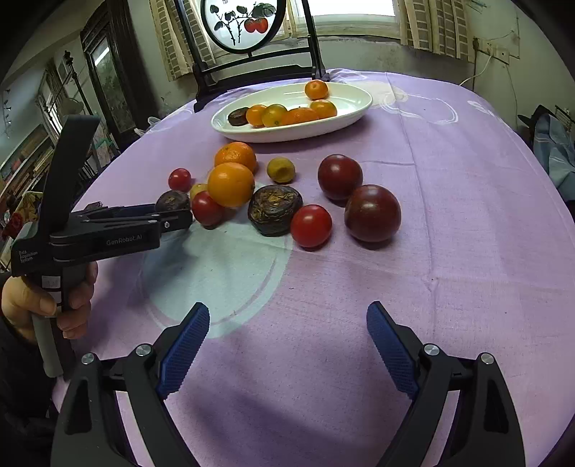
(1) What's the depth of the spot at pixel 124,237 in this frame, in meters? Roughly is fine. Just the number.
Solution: 0.12
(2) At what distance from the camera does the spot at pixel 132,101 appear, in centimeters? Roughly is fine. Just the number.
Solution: 101
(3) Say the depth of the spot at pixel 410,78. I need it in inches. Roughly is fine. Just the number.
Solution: 15
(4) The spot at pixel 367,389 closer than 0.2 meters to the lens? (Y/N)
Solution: Y
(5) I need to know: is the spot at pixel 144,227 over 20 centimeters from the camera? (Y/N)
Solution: N
